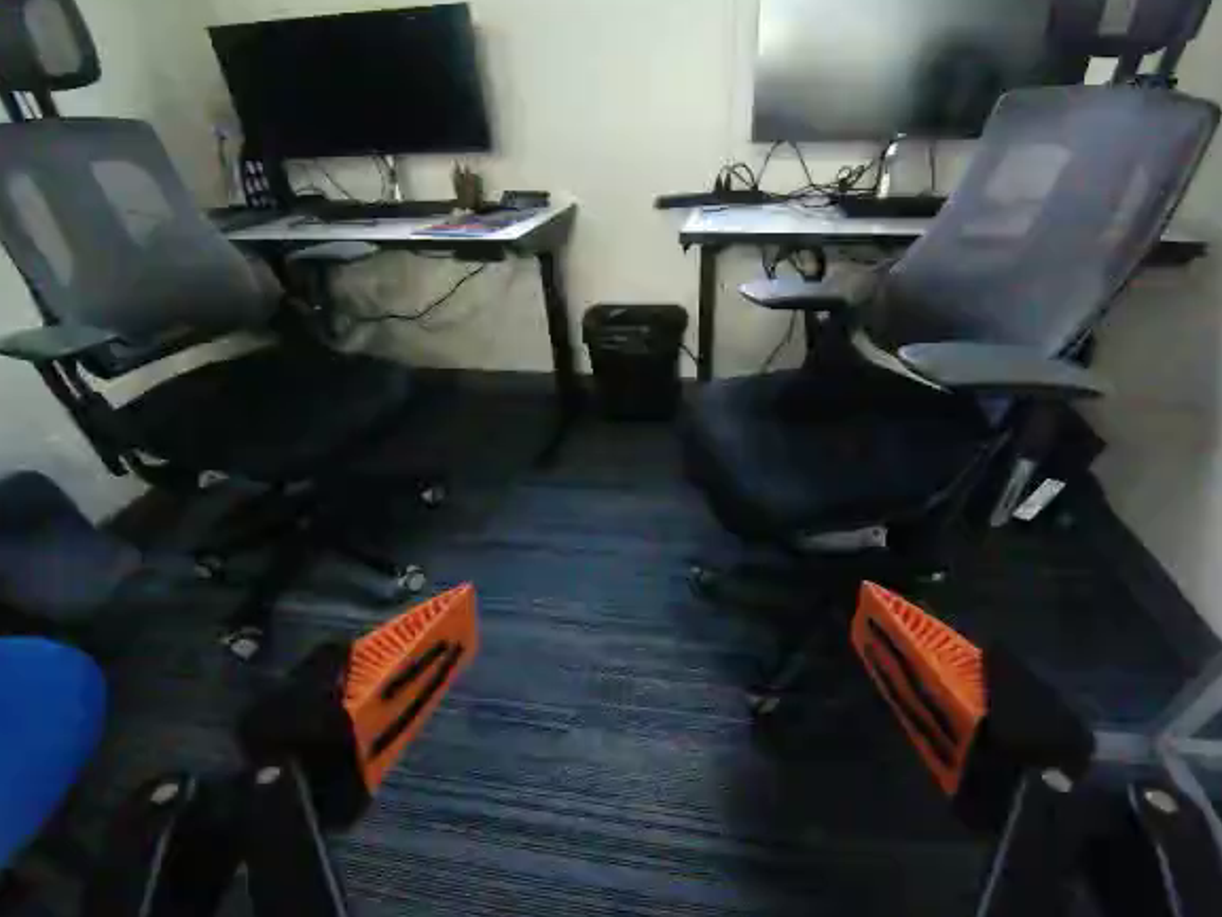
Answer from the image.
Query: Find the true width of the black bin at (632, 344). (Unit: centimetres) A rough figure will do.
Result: 32
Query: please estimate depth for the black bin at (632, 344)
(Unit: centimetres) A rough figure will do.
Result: 179
